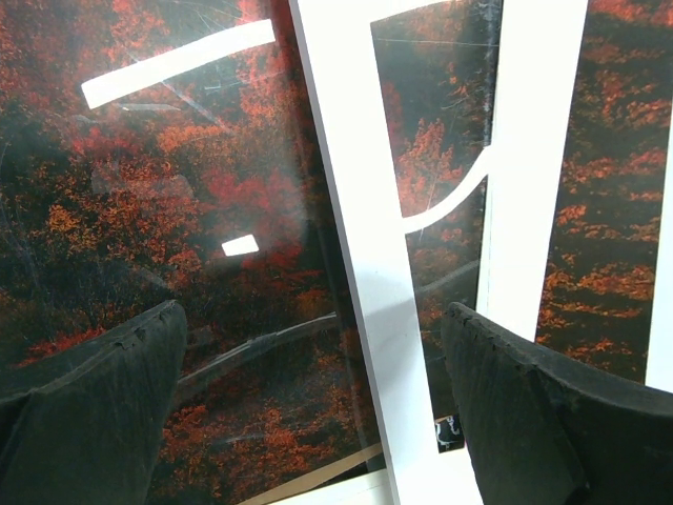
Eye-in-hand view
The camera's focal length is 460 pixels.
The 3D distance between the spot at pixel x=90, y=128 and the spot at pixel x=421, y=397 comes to 161mm.
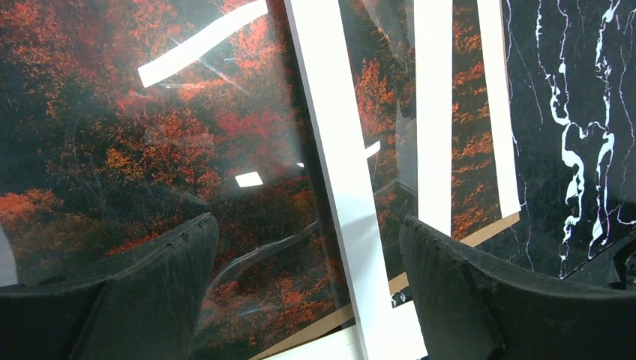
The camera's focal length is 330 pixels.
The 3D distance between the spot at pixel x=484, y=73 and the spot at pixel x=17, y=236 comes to 246mm.
